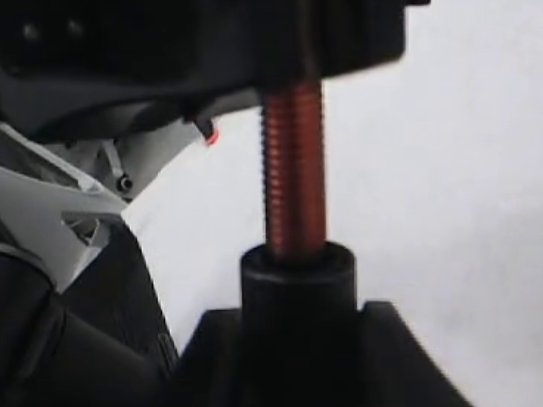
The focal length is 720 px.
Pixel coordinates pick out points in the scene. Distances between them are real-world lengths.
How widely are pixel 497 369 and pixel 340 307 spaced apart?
0.873 ft

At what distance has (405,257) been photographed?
42.7cm

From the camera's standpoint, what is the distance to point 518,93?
1.432 feet

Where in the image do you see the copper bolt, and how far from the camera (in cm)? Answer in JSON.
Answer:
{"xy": [294, 168], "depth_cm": 10.1}

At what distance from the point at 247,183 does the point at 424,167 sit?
0.187m

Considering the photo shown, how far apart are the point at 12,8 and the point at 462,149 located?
36.0 centimetres

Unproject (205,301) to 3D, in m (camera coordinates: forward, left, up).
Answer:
(0.547, 0.048, -0.072)

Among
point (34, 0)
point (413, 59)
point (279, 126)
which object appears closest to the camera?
point (279, 126)

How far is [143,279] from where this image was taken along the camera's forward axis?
2.061 ft

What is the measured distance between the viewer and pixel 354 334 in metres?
0.108

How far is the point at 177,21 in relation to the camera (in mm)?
108

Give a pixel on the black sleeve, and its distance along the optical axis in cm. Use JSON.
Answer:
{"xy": [300, 403], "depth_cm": 10.6}

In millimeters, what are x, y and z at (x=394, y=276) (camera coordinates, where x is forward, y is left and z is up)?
(424, -72, -42)

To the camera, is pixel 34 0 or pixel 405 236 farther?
pixel 405 236

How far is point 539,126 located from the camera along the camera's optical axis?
0.410 m

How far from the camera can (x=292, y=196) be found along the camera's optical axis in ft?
0.335

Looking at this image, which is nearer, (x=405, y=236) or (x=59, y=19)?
(x=59, y=19)

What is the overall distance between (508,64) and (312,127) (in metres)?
0.396

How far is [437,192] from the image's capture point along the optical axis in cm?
43.9
